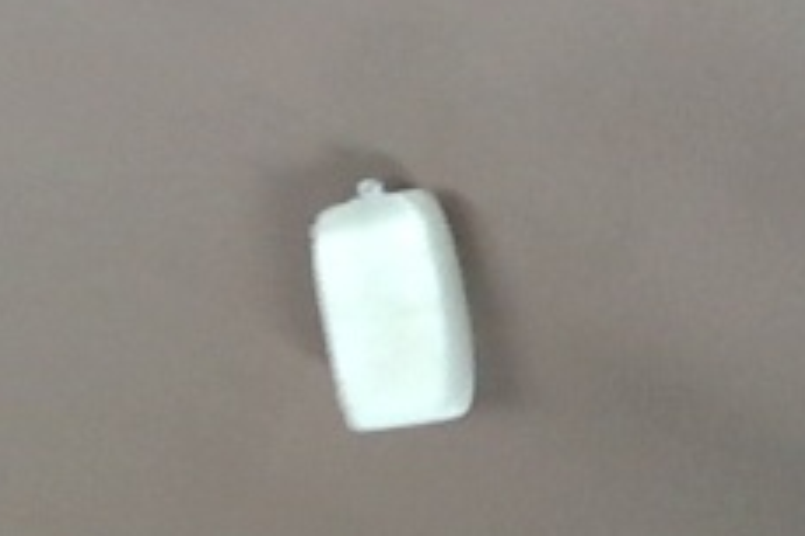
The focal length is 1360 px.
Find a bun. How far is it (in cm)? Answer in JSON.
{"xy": [390, 313], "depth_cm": 36.6}
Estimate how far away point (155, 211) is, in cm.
39.9
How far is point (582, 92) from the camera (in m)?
0.38
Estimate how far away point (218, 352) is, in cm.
40.8
